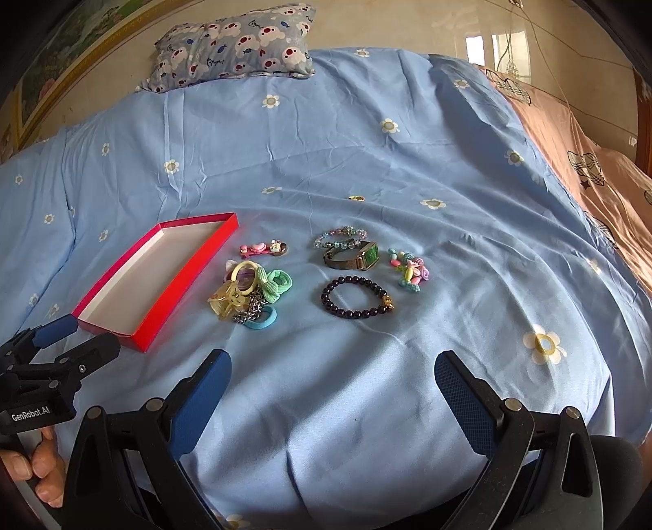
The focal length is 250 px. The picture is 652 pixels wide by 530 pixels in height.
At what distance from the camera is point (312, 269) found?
0.293m

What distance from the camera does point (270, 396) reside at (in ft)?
0.543

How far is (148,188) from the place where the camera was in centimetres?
54.4

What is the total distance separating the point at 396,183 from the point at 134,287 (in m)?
0.530

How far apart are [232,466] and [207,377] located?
10.0cm

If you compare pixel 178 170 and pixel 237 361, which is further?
pixel 178 170

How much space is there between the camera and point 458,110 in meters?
0.499

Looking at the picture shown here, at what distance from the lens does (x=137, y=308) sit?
0.904 ft

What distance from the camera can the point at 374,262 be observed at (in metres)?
0.290

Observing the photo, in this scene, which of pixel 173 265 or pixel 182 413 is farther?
pixel 173 265

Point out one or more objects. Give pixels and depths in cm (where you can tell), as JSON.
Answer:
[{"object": "clear bead bracelet", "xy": [340, 237]}, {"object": "pastel bead bracelet", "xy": [410, 269]}, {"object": "pink hair clip", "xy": [262, 248], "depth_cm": 33.3}, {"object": "pink blanket", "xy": [590, 163]}, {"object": "patterned pillow", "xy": [236, 45]}, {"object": "shallow red box", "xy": [191, 281], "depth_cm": 29.6}]

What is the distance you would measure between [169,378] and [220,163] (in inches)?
22.70

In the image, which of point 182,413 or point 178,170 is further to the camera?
point 178,170

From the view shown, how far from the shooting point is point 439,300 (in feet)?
0.720

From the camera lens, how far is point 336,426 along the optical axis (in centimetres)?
14.7

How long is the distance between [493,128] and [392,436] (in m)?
0.666

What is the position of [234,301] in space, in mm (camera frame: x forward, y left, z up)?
(245, 99, -22)

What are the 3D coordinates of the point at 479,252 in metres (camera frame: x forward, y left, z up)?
(0.275, -0.186, 0.035)
